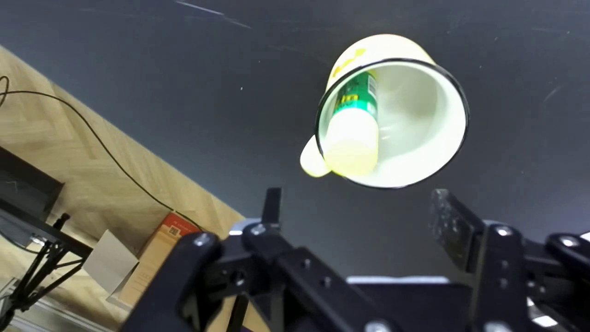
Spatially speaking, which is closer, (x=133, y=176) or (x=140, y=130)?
(x=140, y=130)

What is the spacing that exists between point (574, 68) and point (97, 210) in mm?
1704

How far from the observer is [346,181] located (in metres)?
0.35

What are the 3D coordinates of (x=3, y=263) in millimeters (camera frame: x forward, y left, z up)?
(1910, 1655, -544)

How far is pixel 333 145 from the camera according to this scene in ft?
0.75

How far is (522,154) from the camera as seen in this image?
1.004 ft

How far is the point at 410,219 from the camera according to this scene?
0.36 meters

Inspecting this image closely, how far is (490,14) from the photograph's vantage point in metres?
0.25

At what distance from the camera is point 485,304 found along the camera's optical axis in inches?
3.01

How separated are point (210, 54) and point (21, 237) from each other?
1.66 metres

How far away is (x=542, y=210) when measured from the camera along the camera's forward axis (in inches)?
13.23

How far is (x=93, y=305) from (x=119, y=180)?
3.427ft

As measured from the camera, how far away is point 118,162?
1.34m

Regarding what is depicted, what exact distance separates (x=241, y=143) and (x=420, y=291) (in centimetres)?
27.0

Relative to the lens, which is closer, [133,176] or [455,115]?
[455,115]

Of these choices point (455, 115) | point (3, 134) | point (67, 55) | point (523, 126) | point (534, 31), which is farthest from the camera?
point (3, 134)

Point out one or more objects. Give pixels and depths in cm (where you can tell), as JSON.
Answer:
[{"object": "small handle", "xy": [315, 159]}, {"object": "glue stick", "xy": [354, 124], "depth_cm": 22.0}]

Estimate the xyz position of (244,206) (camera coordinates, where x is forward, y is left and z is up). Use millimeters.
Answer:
(386, 59, -44)
